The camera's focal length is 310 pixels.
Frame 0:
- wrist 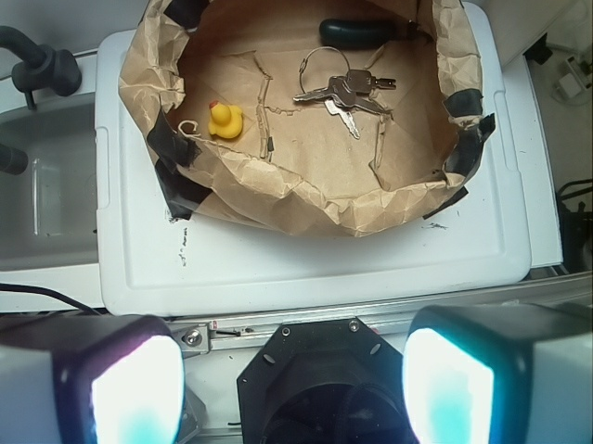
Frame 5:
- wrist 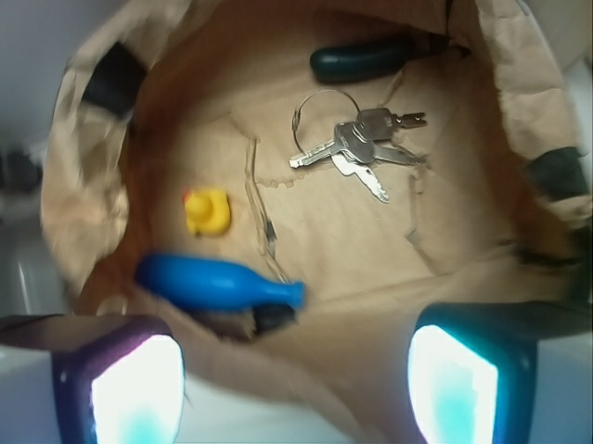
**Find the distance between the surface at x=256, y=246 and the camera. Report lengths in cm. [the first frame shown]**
Around 30.9 cm.

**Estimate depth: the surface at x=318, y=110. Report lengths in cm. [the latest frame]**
The camera is 27.4 cm from the surface at x=318, y=110.

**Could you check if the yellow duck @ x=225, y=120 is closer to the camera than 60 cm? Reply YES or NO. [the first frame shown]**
YES

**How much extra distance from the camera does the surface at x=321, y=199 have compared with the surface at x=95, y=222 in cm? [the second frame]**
Roughly 9.8 cm farther from the camera.

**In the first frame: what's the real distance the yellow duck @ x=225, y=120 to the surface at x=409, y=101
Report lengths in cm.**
Best guess: 18.0 cm.

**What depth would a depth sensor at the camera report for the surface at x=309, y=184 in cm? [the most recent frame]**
Somewhere near 26.8 cm.

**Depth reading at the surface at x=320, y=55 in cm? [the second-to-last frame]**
It's 30.7 cm away.

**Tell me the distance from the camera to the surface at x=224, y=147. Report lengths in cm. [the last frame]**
Roughly 27.8 cm from the viewpoint.

